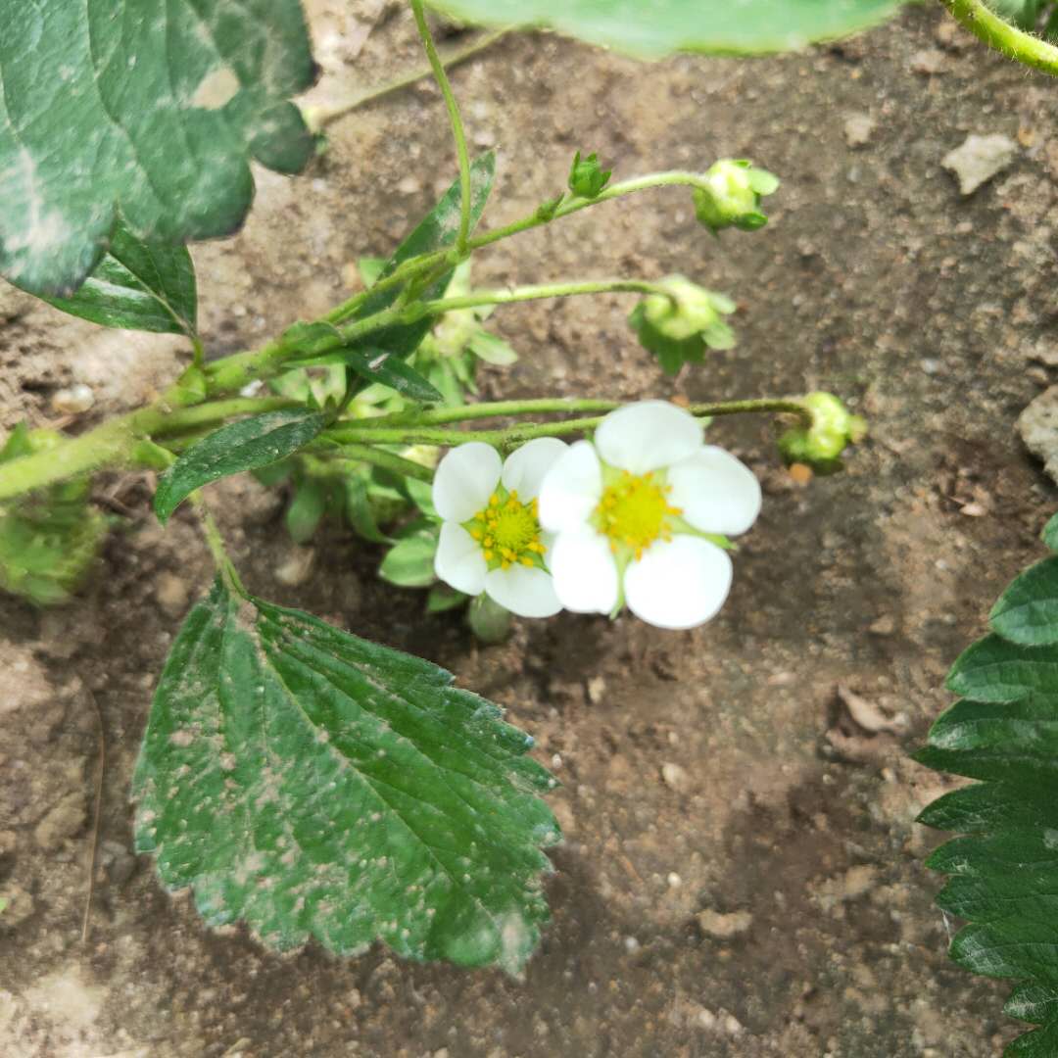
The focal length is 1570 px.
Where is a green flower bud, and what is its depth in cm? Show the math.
Location: (683, 322)
Edge pixels: (632, 327), (733, 312)
Span in pixels = √((733 − 632)² + (327 − 312)²) = 102 px
True span ≈ 1.4 cm
Depth = focal length × true span / span in pixels = 1570 × 1.4 / 102 = 21.5 cm
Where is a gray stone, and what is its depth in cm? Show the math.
Location: (980, 160)
Edge pixels: (954, 172), (1014, 142)
Span in pixels = √((1014 − 954)² + (172 − 142)²) = 67 px
True span ≈ 1.1 cm
Depth = focal length × true span / span in pixels = 1570 × 1.1 / 67 = 25.8 cm
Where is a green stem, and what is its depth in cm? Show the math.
Location: (527, 431)
Edge pixels: (324, 435), (802, 406)
Span in pixels = √((802 − 324)² + (435 − 406)²) = 479 px
True span ≈ 5.9 cm
Depth = focal length × true span / span in pixels = 1570 × 5.9 / 479 = 19.3 cm
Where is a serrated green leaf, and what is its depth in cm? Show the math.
Location: (340, 792)
Edge pixels: (156, 693), (546, 906)
Span in pixels = √((546 − 156)² + (906 − 693)²) = 444 px
True span ≈ 5.7 cm
Depth = focal length × true span / span in pixels = 1570 × 5.7 / 444 = 20.2 cm
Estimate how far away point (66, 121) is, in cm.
14.9
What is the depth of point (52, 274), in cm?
15.2
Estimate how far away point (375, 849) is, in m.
0.200
